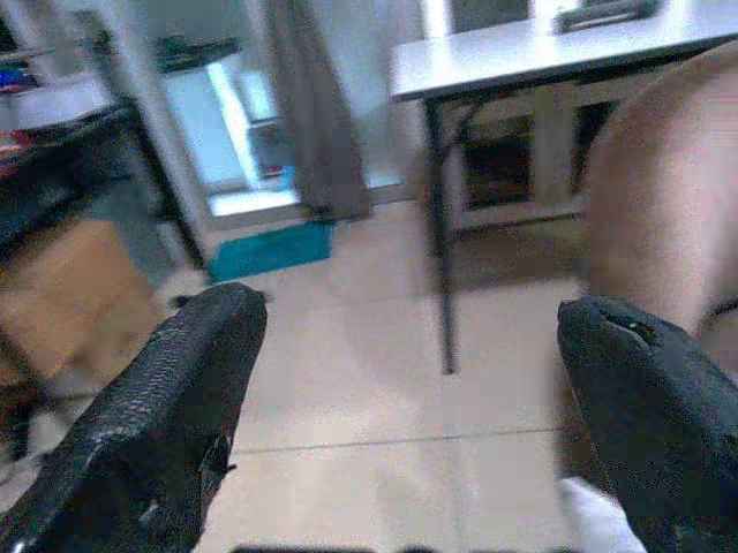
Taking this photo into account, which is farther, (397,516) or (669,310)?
(397,516)

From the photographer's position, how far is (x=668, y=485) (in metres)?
0.07

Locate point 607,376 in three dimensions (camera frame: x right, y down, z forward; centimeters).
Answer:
(4.0, 1.7, 8.2)

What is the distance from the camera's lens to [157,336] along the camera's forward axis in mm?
73

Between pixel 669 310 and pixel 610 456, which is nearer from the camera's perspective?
pixel 610 456

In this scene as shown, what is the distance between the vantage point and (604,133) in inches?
26.26

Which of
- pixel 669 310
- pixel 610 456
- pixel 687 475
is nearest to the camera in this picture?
pixel 687 475

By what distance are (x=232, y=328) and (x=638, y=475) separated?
7.1 centimetres

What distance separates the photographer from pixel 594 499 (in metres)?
0.52

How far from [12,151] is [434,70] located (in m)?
0.97

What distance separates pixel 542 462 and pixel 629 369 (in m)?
0.96

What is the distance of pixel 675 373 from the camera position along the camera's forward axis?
2.65 inches

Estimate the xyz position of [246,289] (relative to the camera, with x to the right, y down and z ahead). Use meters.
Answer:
(-0.026, 0.002, 0.092)

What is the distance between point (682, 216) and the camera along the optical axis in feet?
1.85

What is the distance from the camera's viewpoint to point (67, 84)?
1170 mm

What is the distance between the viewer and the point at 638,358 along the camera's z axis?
0.07 meters

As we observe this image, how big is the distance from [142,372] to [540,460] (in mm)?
994

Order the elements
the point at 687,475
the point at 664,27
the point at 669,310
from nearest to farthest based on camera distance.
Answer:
1. the point at 687,475
2. the point at 669,310
3. the point at 664,27

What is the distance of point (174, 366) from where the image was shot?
0.218ft

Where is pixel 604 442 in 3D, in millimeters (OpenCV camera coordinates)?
(42, 30, 86)

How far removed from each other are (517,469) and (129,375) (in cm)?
97.9

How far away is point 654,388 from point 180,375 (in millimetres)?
69
